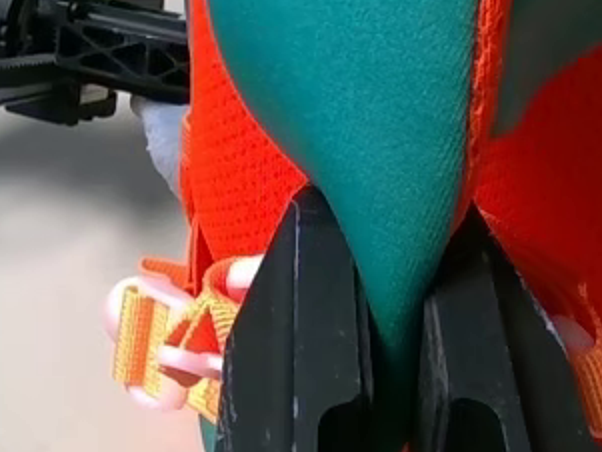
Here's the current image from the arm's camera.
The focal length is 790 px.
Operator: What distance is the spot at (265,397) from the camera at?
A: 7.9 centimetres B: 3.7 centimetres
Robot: A: 7.9 centimetres
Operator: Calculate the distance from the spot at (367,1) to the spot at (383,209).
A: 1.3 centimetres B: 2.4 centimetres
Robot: B: 2.4 centimetres
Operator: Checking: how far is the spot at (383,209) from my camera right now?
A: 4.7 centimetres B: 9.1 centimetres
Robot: B: 9.1 centimetres
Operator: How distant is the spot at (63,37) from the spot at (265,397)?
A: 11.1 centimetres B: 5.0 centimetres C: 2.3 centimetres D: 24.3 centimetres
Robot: D: 24.3 centimetres
